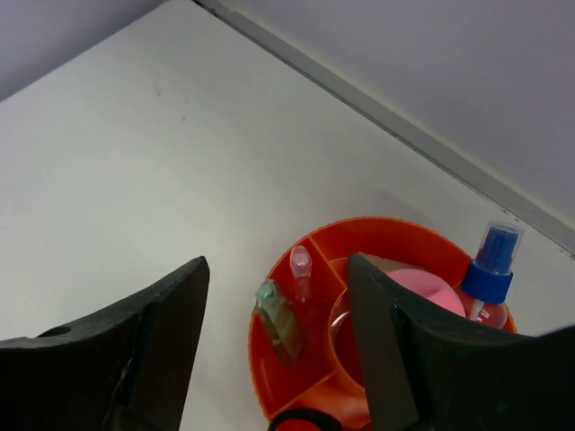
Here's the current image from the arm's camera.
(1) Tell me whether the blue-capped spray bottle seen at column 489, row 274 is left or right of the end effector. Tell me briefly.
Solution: Looks like right.
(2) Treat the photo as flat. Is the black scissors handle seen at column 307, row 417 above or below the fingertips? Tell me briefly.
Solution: In the photo, the black scissors handle seen at column 307, row 417 is below the fingertips.
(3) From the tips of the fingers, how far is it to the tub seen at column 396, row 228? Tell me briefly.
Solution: Something like 10.8cm.
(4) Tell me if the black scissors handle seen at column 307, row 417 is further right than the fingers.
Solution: yes
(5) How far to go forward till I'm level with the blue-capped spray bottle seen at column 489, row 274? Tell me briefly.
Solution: Something like 1.3cm.
